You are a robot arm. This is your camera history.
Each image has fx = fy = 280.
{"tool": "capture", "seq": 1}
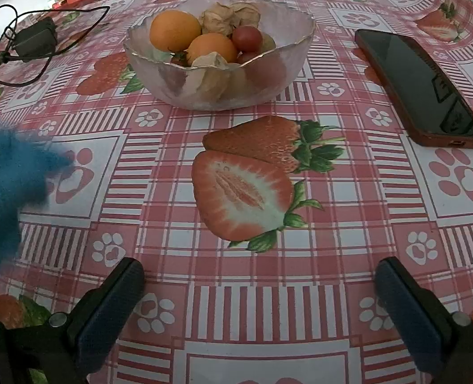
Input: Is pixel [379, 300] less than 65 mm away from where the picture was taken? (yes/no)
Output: no
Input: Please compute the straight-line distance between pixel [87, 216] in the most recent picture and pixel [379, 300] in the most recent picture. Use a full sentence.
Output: Pixel [379, 300] in the most recent picture lies at a distance from pixel [87, 216] in the most recent picture of about 152 mm.
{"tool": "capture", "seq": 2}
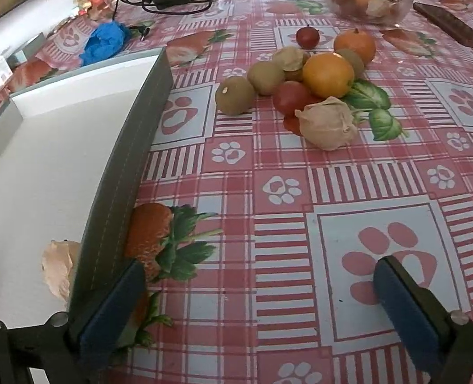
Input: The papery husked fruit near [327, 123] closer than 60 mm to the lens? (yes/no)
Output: no
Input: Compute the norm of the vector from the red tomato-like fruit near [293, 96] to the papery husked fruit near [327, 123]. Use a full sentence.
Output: The real-world distance between the red tomato-like fruit near [293, 96] and the papery husked fruit near [327, 123] is approximately 37 mm.
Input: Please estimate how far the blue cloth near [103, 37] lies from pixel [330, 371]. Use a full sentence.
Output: A string stretched from the blue cloth near [103, 37] to pixel [330, 371] would measure 433 mm.
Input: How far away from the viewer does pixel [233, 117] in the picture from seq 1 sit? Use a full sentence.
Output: Relative to the camera, pixel [233, 117] in the picture from seq 1 sits at a depth of 168 mm.
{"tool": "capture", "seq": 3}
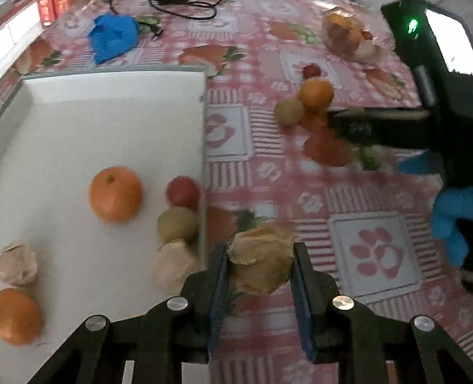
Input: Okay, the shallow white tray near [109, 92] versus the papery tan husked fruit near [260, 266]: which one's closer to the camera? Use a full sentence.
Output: Between the shallow white tray near [109, 92] and the papery tan husked fruit near [260, 266], the one closer to the camera is the papery tan husked fruit.
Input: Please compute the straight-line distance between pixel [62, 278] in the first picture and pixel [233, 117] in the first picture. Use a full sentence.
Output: Going straight from pixel [62, 278] in the first picture to pixel [233, 117] in the first picture covers 137 mm.
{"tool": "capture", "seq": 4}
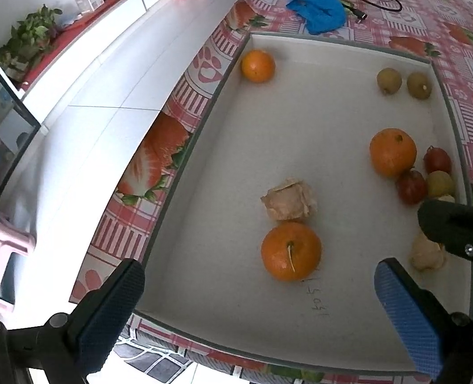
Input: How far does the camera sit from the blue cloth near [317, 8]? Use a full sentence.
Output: The scene depth at the blue cloth near [317, 8] is 332 mm.
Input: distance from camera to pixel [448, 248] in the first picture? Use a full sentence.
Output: Pixel [448, 248] in the first picture sits 108 mm from the camera.
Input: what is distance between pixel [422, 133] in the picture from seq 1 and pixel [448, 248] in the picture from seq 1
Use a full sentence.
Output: Pixel [422, 133] in the picture from seq 1 and pixel [448, 248] in the picture from seq 1 are 76 mm apart.
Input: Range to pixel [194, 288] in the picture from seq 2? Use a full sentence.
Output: The estimated depth of pixel [194, 288] in the picture from seq 2 from the camera is 117 mm.
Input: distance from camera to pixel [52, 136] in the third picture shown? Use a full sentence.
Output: The distance from the camera to pixel [52, 136] in the third picture shown is 213 mm.
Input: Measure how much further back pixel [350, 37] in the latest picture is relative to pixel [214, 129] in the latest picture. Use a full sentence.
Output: Pixel [350, 37] in the latest picture is more remote from the camera than pixel [214, 129] in the latest picture by 68 mm.
